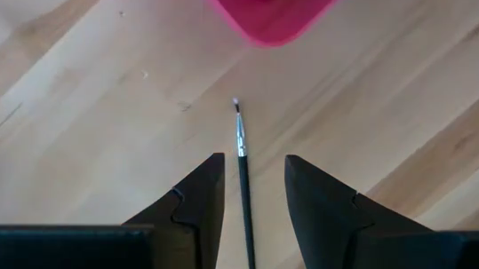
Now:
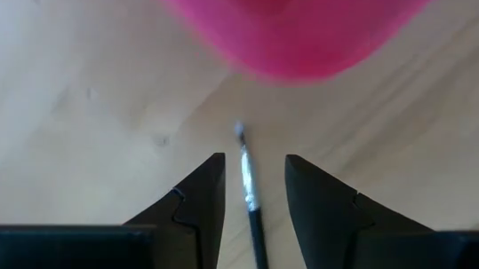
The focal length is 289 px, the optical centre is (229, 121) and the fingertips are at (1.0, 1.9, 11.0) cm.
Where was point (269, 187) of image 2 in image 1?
[255, 144]
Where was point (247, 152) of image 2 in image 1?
[240, 118]
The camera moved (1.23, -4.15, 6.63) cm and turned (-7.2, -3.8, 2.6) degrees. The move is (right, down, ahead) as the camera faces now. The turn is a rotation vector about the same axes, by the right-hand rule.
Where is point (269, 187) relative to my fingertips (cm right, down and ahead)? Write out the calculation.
In image 1: (255, 144)
Lens distortion: small
Without the rotation = (255, 144) rotated by (7.2, 3.8, -2.6) degrees = (275, 106)
Shift in y = 106 - 187 = -81 px
Pixels from centre = 106 - 121 = -15 px
Depth = (focal length × move down - pixels from centre × move ahead) / shift = (289 × (-4.15) - (-15) × 6.63) / (-81) = (-1199.35 - (-99.45)) / (-81) = -1099.9 / (-81) = 13.6 cm
Right of the camera = (x - centre x) × depth / focal length = (269 - 229) × 13.6 / 289 = 1.9 cm
Down from the camera = (y - centre y) × depth / focal length = (187 - 121) × 13.6 / 289 = 3.1 cm
Offset = (right, down, depth) - fingertips = (1.9, 3.1, 13.6) - (1.0, 1.9, 11.0) = (0.9, 1.2, 2.6) cm
If I closed now, would that point be between the fingertips? no
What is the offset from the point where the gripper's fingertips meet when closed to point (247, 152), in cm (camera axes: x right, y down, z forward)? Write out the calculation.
In image 1: (240, 118)
Lens distortion: small
Without the rotation = (240, 118) rotated by (7.2, 3.8, -2.6) degrees = (259, 80)
Shift in y = 80 - 152 = -72 px
Pixels from centre = 80 - 121 = -41 px
Depth = (focal length × move down - pixels from centre × move ahead) / shift = (289 × (-4.15) - (-41) × 6.63) / (-72) = (-1199.35 - (-271.83)) / (-72) = -927.52 / (-72) = 12.9 cm
Right of the camera = (x - centre x) × depth / focal length = (247 - 229) × 12.9 / 289 = 0.8 cm
Down from the camera = (y - centre y) × depth / focal length = (152 - 121) × 12.9 / 289 = 1.4 cm
Offset = (right, down, depth) - fingertips = (0.8, 1.4, 12.9) - (1.0, 1.9, 11.0) = (-0.2, -0.5, 1.9) cm
If I closed now, would that point be between the fingertips? no
